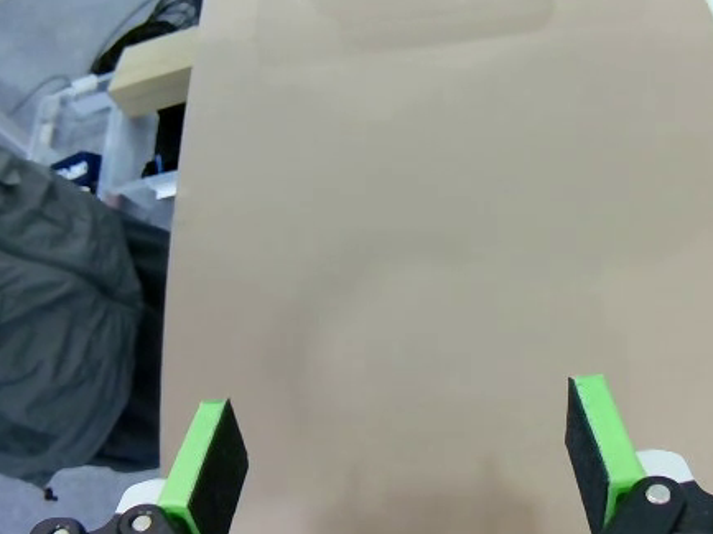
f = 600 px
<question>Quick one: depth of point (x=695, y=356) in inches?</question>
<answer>17.0 inches.</answer>
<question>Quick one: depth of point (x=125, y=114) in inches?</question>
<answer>67.6 inches.</answer>
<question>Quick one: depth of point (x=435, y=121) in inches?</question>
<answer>22.1 inches.</answer>
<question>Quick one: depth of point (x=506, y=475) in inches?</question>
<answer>17.4 inches.</answer>
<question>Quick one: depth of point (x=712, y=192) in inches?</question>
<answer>18.6 inches.</answer>
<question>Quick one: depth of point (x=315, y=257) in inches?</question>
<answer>21.3 inches.</answer>
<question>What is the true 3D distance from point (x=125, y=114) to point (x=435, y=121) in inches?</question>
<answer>56.7 inches.</answer>
